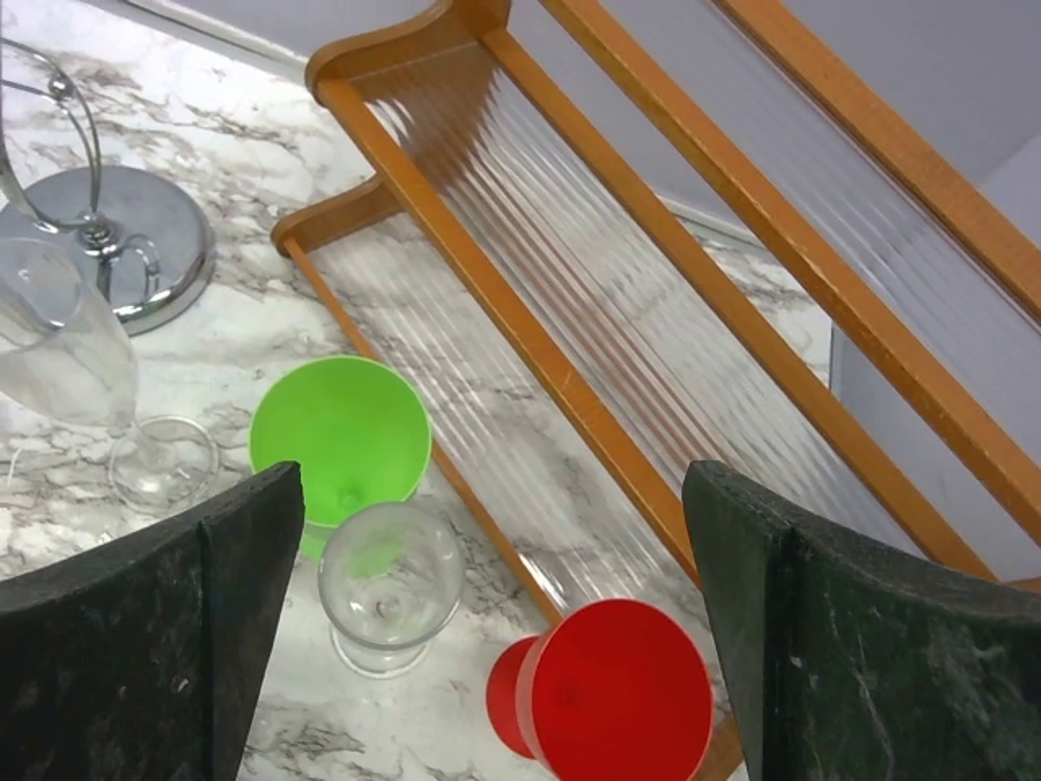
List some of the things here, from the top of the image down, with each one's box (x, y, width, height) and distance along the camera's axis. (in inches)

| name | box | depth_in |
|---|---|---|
| wooden rack | [273, 0, 768, 622] | 21.6 |
| metal glass holder stand | [0, 37, 215, 298] | 18.6 |
| clear wine glass | [0, 239, 220, 275] | 10.0 |
| clear wine glass | [319, 501, 146, 177] | 9.5 |
| red plastic goblet | [486, 599, 228, 182] | 11.6 |

